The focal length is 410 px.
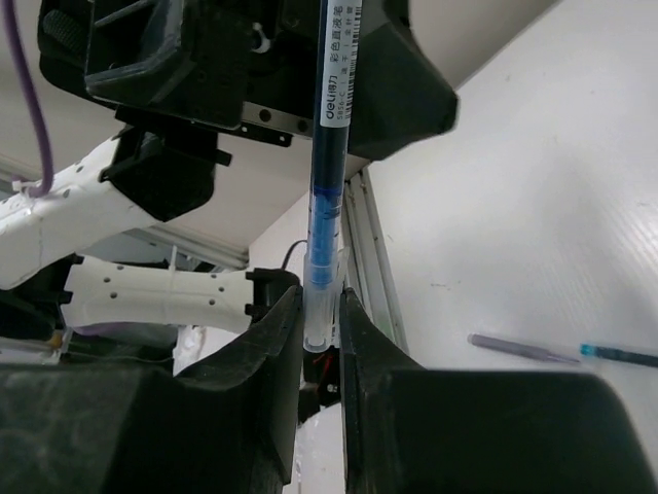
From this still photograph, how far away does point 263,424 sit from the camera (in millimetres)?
66

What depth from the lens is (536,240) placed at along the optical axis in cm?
40.6

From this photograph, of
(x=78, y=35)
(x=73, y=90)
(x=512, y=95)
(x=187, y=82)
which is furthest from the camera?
(x=512, y=95)

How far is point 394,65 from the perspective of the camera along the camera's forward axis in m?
0.168

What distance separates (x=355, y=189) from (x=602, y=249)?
1.309 ft

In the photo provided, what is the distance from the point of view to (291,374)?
99mm

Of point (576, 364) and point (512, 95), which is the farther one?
point (512, 95)

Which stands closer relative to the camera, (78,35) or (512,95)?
(78,35)

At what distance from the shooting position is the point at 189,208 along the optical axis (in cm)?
30.6

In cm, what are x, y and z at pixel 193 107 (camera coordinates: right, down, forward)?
(-6.0, -5.7, 16.8)

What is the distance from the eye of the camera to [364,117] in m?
0.184

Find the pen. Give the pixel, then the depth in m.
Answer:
(331, 154), 0.109 m

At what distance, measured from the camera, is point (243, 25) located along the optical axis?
170mm

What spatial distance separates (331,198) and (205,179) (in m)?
0.198

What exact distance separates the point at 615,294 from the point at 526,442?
37.8 cm

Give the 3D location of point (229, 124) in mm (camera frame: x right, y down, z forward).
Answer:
(-47, -52, 175)

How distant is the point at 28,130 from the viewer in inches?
23.42

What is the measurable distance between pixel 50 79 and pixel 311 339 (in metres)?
0.226
